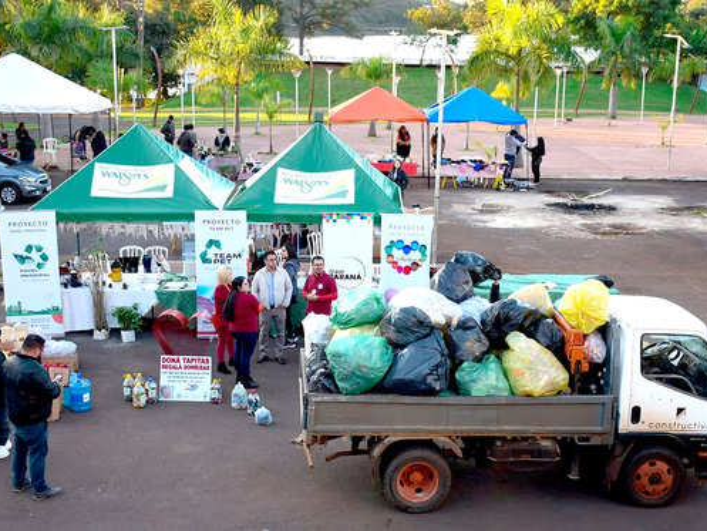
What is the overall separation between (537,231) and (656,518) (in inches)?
535

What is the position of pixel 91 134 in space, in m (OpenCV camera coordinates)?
(-9.97, -4.99, 32.02)

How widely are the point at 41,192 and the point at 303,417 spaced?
59.3 feet

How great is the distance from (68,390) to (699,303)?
10.4 metres

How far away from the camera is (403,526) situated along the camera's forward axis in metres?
7.25

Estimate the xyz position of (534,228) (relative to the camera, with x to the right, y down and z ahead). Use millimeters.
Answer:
(4514, -924, 20843)

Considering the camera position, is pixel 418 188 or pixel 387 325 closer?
pixel 387 325

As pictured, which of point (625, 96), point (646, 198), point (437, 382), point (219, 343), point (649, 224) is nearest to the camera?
point (437, 382)

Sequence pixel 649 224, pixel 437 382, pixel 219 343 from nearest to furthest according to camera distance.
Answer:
pixel 437 382 → pixel 219 343 → pixel 649 224

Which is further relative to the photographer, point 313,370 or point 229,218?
point 229,218

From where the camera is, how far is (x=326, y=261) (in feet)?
42.0

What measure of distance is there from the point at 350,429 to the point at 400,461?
1.81 feet

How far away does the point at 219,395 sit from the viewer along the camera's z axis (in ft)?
32.9

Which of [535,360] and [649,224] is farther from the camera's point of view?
[649,224]

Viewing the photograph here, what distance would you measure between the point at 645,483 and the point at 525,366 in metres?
1.62

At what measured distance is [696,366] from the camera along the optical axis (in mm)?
7526

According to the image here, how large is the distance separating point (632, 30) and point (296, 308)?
4787 centimetres

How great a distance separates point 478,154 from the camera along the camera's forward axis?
118 ft

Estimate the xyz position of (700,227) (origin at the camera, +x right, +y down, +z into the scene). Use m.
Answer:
(8.86, -0.98, 21.23)

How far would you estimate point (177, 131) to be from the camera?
4395 cm

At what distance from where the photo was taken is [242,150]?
35.5 meters

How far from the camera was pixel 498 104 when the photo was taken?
996 inches

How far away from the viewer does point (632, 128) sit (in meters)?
49.6
